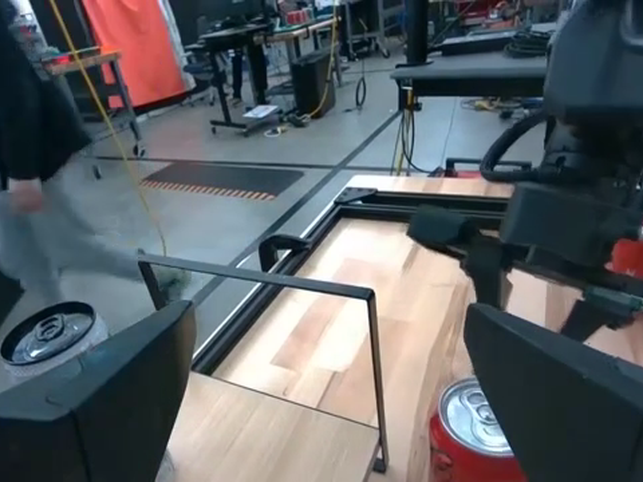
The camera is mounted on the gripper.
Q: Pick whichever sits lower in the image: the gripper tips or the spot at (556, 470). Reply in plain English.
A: The spot at (556, 470) is lower in the image.
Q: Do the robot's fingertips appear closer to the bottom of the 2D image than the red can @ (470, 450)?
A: No.
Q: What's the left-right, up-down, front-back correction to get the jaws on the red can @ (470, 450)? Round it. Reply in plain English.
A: 4 inches right, 6 inches down and 5 inches forward, relative to the hand.
